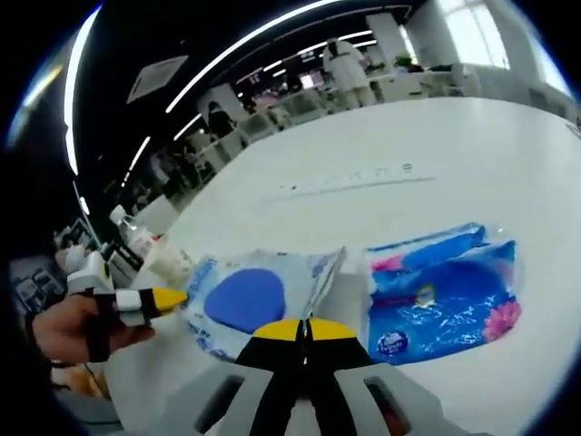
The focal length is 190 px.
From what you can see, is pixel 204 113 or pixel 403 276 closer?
pixel 403 276

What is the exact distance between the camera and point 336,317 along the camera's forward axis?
150mm

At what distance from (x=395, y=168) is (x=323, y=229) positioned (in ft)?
0.508

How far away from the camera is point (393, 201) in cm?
21.8

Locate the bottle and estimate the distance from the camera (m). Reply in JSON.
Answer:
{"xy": [136, 238], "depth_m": 0.243}

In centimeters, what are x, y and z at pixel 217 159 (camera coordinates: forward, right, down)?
(333.3, -158.7, -132.9)

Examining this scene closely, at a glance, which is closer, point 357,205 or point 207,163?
point 357,205

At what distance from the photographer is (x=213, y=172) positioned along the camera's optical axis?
3630 mm

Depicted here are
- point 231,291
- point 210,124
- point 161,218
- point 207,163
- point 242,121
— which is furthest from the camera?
point 207,163

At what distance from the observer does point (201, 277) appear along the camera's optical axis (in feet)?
0.729

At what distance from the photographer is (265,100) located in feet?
7.915

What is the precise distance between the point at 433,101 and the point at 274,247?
74.0cm

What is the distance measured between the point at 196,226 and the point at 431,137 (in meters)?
0.575

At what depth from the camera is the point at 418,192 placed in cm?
20.9

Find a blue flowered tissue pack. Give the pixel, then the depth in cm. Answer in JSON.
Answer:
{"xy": [445, 289], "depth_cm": 10.5}

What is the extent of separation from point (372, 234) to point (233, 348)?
176 mm

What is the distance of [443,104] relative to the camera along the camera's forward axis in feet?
1.336

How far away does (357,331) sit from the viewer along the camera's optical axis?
13.3cm

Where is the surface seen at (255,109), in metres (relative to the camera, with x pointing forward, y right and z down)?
(2.183, -0.586, -1.585)
